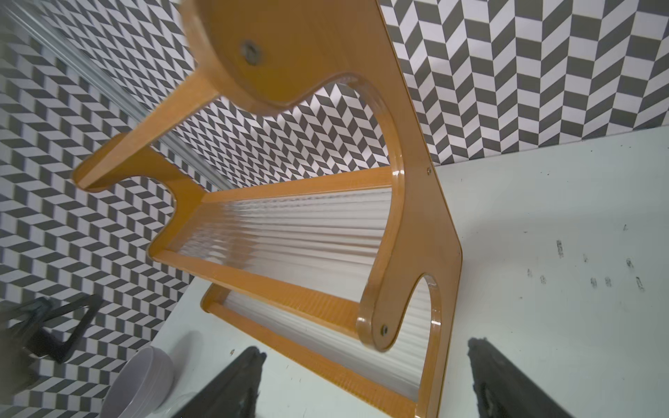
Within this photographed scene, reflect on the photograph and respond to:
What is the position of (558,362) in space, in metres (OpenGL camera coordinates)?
(0.188, -0.122, -0.212)

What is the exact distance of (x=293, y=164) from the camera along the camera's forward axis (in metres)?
0.59

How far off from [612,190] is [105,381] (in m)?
1.02

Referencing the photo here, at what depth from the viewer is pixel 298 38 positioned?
0.09 metres

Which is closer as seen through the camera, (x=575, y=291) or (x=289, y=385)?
(x=575, y=291)

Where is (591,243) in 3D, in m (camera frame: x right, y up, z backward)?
(0.261, -0.024, -0.254)

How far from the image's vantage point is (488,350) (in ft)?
0.28

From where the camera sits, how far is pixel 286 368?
334mm

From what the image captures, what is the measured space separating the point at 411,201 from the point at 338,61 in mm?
96

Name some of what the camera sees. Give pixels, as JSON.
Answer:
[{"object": "pale bowl", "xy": [145, 379]}]

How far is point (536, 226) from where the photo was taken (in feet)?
0.95

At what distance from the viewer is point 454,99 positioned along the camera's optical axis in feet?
1.15

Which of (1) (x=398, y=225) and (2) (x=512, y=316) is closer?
(1) (x=398, y=225)

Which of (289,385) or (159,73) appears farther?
(159,73)

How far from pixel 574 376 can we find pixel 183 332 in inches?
25.56

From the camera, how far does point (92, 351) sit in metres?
0.54

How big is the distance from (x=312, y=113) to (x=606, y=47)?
40.8 cm

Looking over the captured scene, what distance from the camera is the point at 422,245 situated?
0.601 feet
